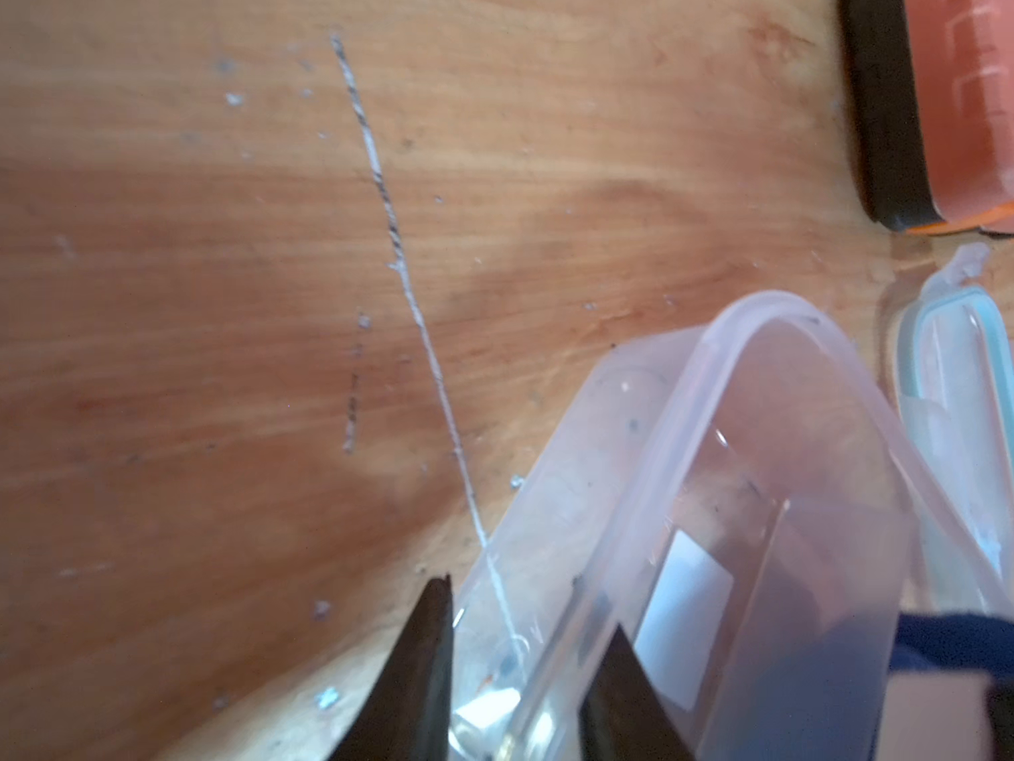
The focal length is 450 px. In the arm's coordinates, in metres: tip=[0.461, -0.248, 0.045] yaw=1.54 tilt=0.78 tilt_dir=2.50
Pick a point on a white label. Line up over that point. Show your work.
White label: pixel (696, 583)
Spot straight below the gripper: (509, 601)
Offset right in the picture ~ 0.091 m
Offset up in the picture ~ -0.018 m (measured in the arm's xy plane; from this camera angle, the point appears above the landing spot)
Picture right, in the arm's axes = (cos(yaw), sin(yaw)) = (cos(1.54), sin(1.54)) = (0.031, 1.000)
Picture up, in the arm's axes = (-sin(yaw), cos(yaw)) = (-1.000, 0.031)
Move = offset right * picture right + offset up * picture up = 0.091 * (0.031, 1.000) + (-0.018) * (-1.000, 0.031) = (0.021, 0.090) m
New position = tip + move = (0.461, -0.248) + (0.021, 0.090) = (0.482, -0.158) m
Length of the move = sqrt(0.021**2 + 0.090**2) = 0.092 m
Lined up before moving (within 0.02 m)? 0.092 >= 0.02, so no
